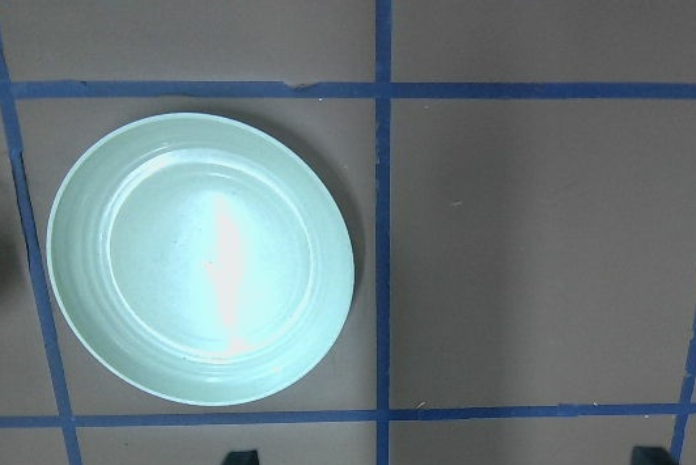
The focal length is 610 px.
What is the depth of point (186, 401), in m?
0.43
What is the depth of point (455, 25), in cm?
38.4
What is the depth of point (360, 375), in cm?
46.3
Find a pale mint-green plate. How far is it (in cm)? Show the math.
Pixel: (202, 271)
Edge pixels: (89, 148), (309, 369)
Apparent span = √((309 − 89)² + (369 − 148)²) = 312 px
True span ≈ 19.8 cm
Distance from the camera = focal length × true span ÷ apparent span = 610 × 19.8 ÷ 312 = 38.7 cm
